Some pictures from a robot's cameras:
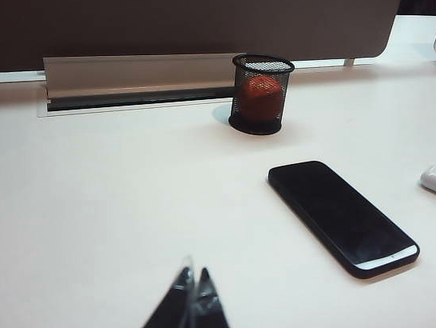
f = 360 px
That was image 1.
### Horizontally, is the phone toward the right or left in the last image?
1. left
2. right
2

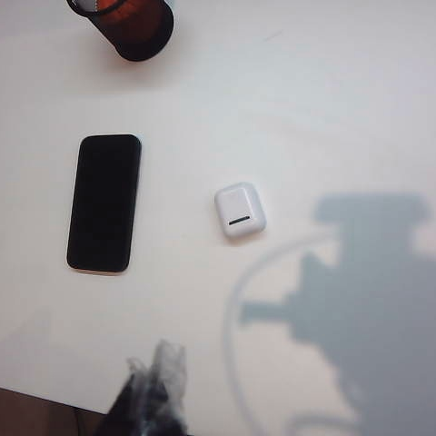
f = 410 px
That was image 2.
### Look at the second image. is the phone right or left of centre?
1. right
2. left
2

